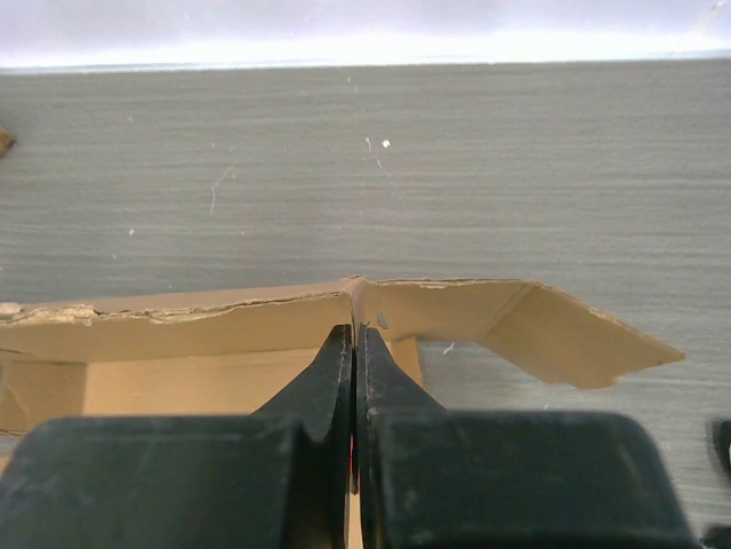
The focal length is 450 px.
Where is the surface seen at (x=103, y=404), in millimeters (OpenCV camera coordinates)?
(-203, 99, 353)

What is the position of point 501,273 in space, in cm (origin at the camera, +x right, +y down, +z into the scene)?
(12.0, -0.5, 37.7)

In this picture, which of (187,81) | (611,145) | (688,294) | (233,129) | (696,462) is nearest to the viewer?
(696,462)

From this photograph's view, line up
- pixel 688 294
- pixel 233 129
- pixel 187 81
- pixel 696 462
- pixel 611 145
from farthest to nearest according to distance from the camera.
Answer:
1. pixel 187 81
2. pixel 233 129
3. pixel 611 145
4. pixel 688 294
5. pixel 696 462

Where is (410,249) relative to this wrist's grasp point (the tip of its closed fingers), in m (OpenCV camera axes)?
(0.047, -0.044, 0.243)

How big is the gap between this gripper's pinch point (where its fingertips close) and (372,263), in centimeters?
24.4

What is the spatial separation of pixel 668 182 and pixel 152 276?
471 millimetres

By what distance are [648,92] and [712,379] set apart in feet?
0.913

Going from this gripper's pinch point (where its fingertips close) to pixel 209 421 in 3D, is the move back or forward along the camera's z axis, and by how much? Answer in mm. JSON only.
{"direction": "back", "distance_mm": 115}

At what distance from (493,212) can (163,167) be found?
33.0cm

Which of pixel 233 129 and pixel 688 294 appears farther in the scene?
pixel 233 129

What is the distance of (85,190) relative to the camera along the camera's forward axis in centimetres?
45.6

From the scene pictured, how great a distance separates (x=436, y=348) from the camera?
356 mm

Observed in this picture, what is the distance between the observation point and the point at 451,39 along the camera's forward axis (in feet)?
1.558

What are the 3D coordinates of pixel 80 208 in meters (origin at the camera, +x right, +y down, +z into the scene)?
(-0.281, -0.071, 0.447)

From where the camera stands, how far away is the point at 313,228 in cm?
41.1

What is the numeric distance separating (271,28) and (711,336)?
1.653 feet

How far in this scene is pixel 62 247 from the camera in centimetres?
43.1

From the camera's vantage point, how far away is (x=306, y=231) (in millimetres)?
410

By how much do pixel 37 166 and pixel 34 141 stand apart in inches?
1.46

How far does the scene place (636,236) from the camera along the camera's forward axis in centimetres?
37.7

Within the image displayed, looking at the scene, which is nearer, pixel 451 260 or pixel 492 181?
pixel 451 260

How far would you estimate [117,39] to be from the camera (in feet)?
1.682

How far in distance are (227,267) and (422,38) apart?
31.7cm

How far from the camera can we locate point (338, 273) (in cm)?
39.0

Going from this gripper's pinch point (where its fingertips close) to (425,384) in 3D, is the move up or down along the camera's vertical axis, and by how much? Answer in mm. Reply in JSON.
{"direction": "down", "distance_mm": 63}

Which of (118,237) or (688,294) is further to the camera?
(118,237)
